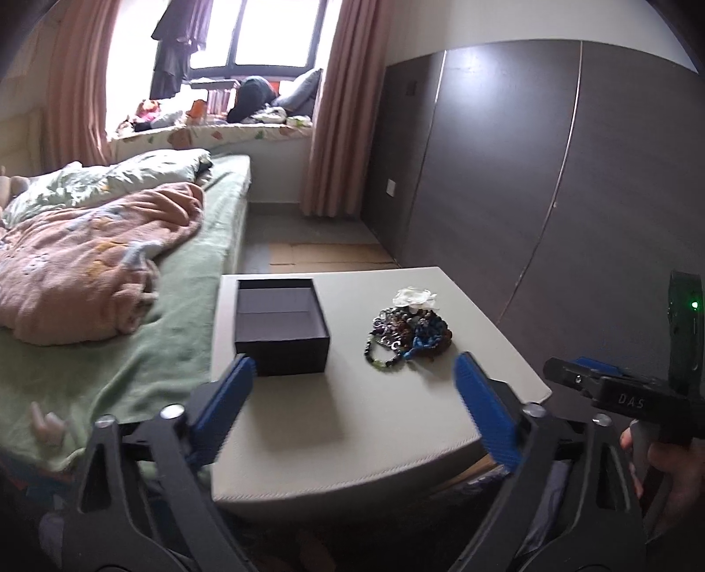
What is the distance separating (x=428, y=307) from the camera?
0.39 m

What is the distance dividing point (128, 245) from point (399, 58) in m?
1.82

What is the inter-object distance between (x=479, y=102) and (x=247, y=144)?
56.62 inches

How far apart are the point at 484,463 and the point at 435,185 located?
44.11 inches

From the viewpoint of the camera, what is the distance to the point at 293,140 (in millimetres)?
1639

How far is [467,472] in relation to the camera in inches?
22.66

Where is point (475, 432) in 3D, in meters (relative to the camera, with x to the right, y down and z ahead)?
(0.142, 0.175, 0.255)

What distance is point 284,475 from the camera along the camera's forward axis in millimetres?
196

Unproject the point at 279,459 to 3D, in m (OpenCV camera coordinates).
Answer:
(-0.069, 0.168, 0.209)

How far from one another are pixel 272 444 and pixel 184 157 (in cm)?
102.6

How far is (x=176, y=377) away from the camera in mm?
260

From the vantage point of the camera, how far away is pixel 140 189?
64.8 centimetres

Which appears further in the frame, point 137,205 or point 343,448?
point 137,205

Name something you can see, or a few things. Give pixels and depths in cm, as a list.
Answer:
- black box (282, 324): 36.2 cm

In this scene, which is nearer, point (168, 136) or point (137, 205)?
point (137, 205)

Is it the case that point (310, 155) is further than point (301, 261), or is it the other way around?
point (310, 155)

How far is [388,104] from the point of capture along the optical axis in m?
1.49

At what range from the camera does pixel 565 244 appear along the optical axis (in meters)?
0.56
